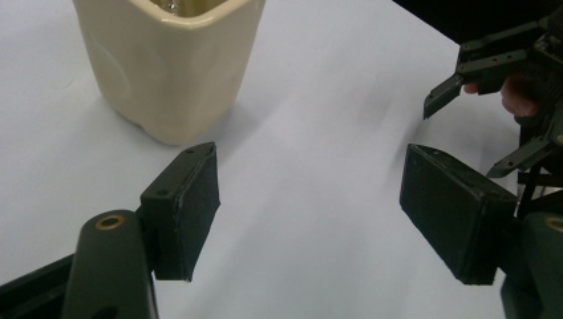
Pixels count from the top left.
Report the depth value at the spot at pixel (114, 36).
Approx. 14.4 cm
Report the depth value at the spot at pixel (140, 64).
Approx. 14.9 cm
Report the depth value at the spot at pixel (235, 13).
Approx. 14.1 cm
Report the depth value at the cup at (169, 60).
Approx. 13.7 cm
